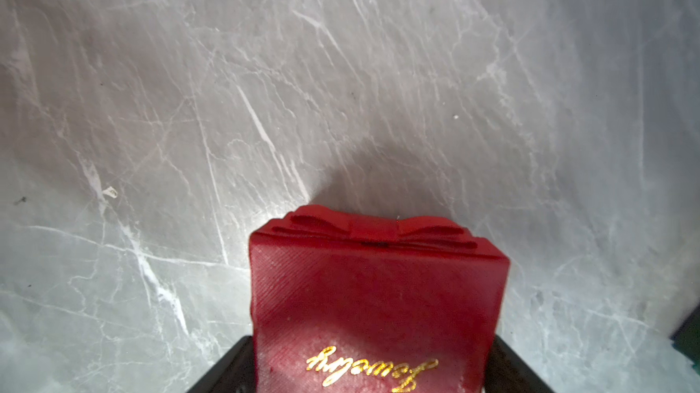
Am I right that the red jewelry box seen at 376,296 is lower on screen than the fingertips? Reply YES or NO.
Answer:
NO
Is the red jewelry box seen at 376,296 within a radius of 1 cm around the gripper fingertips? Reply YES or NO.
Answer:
NO
